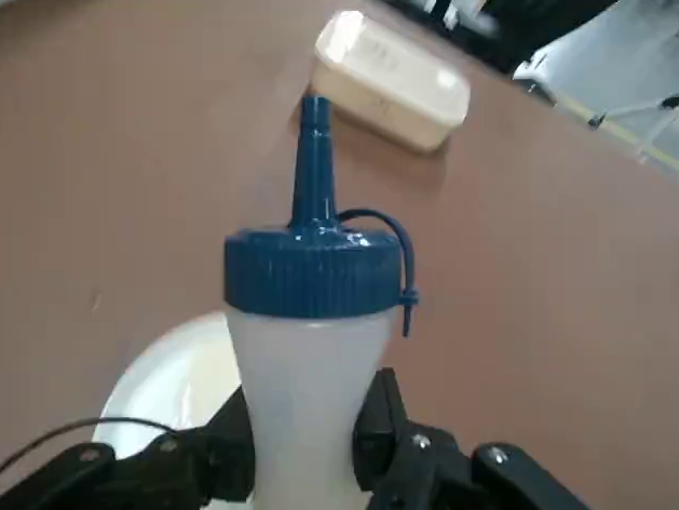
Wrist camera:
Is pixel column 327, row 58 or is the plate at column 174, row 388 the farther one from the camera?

Pixel column 327, row 58

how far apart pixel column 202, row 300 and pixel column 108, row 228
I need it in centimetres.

About 9.7 centimetres

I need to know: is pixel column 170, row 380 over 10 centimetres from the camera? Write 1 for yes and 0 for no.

1

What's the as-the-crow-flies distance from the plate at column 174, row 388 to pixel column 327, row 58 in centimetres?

About 36.8 centimetres

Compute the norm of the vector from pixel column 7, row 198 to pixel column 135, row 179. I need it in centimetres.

About 9.2 centimetres

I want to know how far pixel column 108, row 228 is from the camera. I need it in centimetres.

About 33.7 centimetres

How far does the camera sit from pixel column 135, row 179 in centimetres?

About 37.0 centimetres

